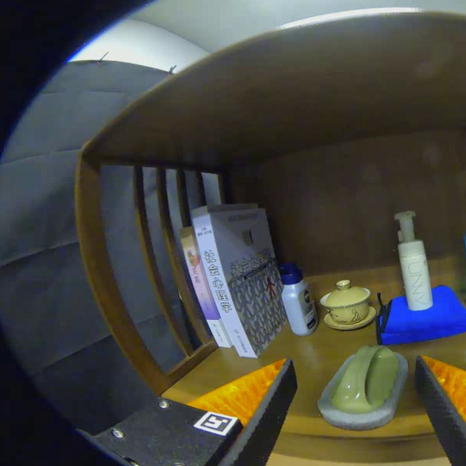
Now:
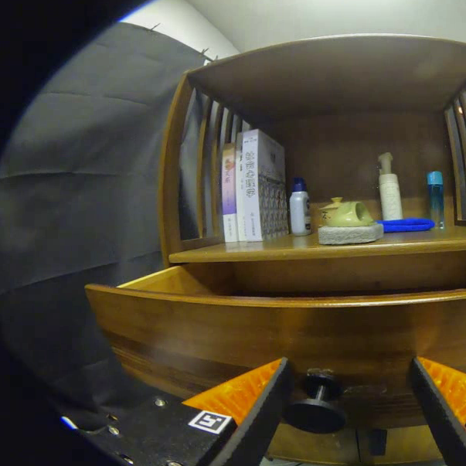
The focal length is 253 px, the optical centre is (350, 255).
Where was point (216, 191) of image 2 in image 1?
[188, 292]
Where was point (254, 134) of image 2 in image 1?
[207, 222]
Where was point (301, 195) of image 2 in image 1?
[295, 290]
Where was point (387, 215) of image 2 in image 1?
[413, 301]
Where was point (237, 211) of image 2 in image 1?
[221, 317]
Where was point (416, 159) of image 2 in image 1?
[446, 203]
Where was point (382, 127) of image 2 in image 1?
[395, 158]
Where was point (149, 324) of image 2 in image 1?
out of view
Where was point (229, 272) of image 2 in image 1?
hidden
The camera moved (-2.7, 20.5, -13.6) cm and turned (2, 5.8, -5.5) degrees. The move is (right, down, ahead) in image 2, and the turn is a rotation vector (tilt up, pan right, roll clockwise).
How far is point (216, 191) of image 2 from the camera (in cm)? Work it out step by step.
Same point in image 1: (188, 292)
Lens distortion: too large to triangulate
Depth: about 44.2 cm
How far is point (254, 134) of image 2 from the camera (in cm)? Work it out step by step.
Same point in image 1: (207, 222)
Lens distortion: too large to triangulate
Depth: about 41.3 cm
